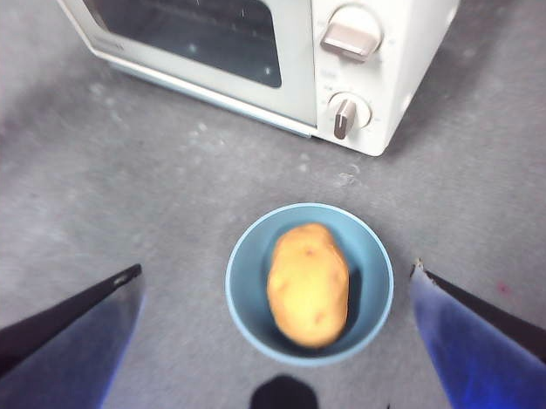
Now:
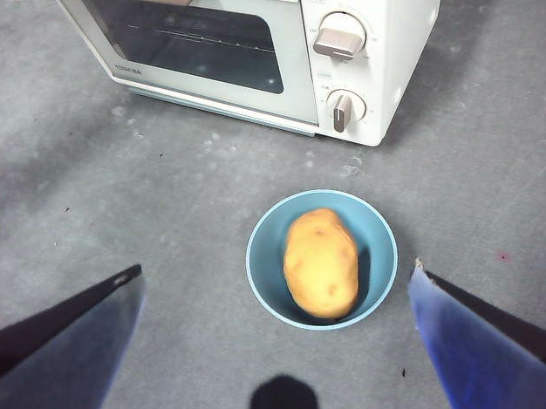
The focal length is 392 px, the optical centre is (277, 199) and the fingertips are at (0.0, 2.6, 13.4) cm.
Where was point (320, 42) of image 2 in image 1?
[329, 39]
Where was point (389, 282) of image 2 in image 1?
[381, 314]
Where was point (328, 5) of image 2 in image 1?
out of view
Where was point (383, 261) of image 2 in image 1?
[376, 287]
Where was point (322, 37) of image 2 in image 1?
[331, 33]
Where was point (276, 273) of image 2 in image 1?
[258, 291]
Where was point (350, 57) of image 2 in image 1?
[361, 61]
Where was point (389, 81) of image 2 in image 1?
[400, 89]
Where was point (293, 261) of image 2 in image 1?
[278, 282]
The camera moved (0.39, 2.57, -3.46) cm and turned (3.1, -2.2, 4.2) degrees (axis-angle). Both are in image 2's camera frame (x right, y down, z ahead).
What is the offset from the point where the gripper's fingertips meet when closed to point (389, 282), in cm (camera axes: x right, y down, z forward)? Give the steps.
Same point in image 1: (381, 314)
Lens distortion: small
With the camera's turn undone = (381, 314) rotated by (-3.1, 2.2, -4.2) degrees = (408, 330)
Shift in y = 330 - 282 = 48 px
Pixels from centre = 330 - 199 = 131 px
Depth = (focal length * move down - pixels from centre * move ahead) / shift = (392 * 2.57 - 131 * (-3.46)) / 48 = (1007.44 - (-453.26)) / 48 = 1460.7 / 48 = 30.4 cm
Right of the camera = (x - centre x) * depth / focal length = (389 - 277) * 30.4 / 392 = 8.7 cm
Down from the camera = (y - centre y) * depth / focal length = (282 - 199) * 30.4 / 392 = 6.4 cm
Offset = (right, down, depth) - fingertips = (8.7, 6.4, 30.4) - (0.0, 2.6, 13.4) = (8.7, 3.8, 17.0) cm
Between the fingers? no
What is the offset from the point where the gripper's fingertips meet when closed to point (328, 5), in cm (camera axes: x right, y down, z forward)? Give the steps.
Same point in image 1: out of view, so can't triangulate
Depth ~ 27.8 cm
Right of the camera ~ 3.6 cm
Down from the camera ~ -13.6 cm
Offset = (right, down, depth) - fingertips = (3.6, -13.6, 27.8) - (0.0, 2.6, 13.4) = (3.6, -16.2, 14.4) cm
Between the fingers? no
